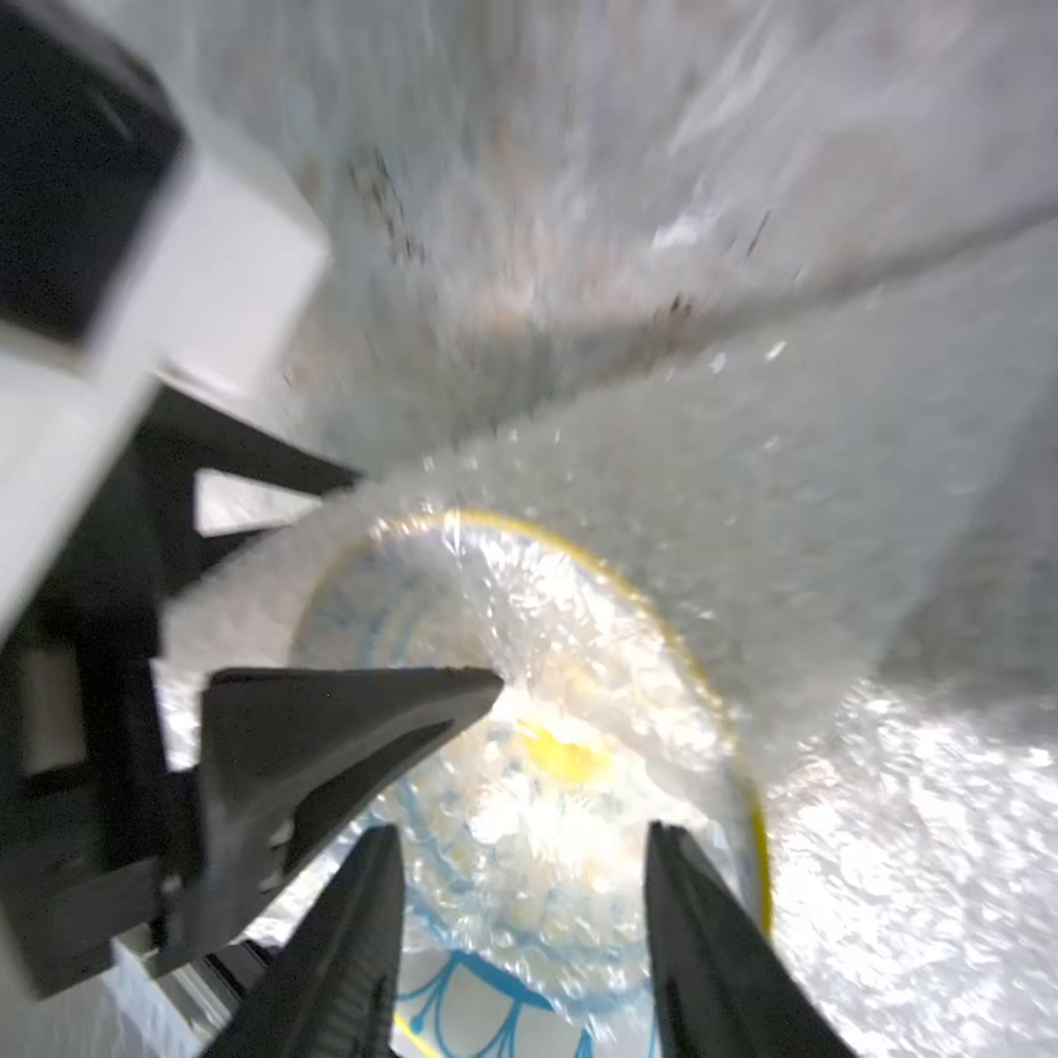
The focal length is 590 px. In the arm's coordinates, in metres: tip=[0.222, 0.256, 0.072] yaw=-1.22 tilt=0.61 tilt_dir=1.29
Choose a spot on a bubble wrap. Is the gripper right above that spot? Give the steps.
Bubble wrap: pixel (969, 509)
Going straight down, the gripper lands at: (650, 694)
Offset right in the image ~ 0.066 m
Offset up in the image ~ 0.052 m
Image right, in the arm's axes = (cos(yaw), sin(yaw)) = (cos(-1.22), sin(-1.22)) = (0.344, -0.939)
Image up, in the arm's axes = (-sin(yaw), cos(yaw)) = (0.939, 0.344)
Move = offset right * image right + offset up * image up = 0.066 * (0.344, -0.939) + 0.052 * (0.939, 0.344) = (0.072, -0.044) m
New position = tip + move = (0.222, 0.256) + (0.072, -0.044) = (0.294, 0.212) m
Distance to move = sqrt(0.072**2 + (-0.044)**2) = 0.084 m
Lined up (within 0.02 m)? 0.084 >= 0.02, so no
